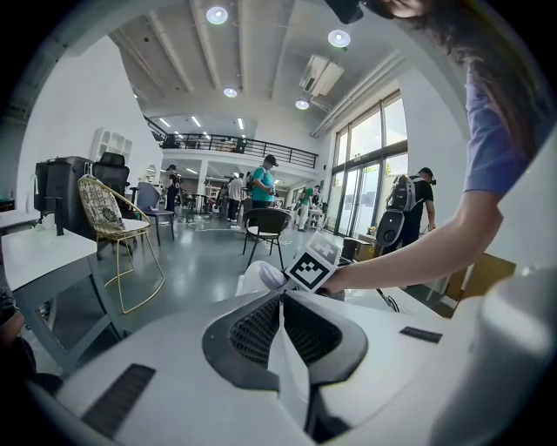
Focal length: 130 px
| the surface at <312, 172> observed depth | 19.0 feet |
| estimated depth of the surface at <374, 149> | 9.9 feet |
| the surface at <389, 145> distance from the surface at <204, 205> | 21.5 feet |
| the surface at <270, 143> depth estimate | 17.6 feet |
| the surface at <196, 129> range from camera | 17.3 feet |
